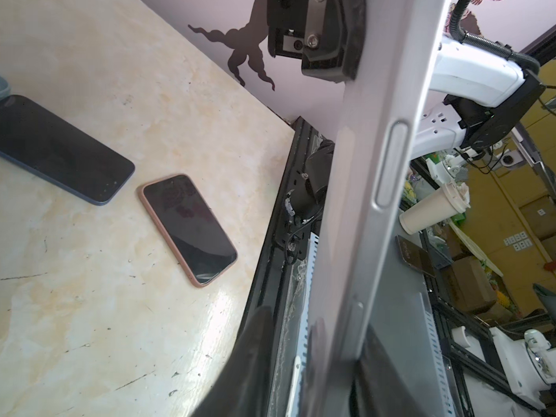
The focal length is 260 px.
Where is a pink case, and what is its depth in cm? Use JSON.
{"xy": [199, 284], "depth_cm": 33.7}
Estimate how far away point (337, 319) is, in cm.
6.3
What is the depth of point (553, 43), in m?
0.614
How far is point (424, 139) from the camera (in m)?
0.417
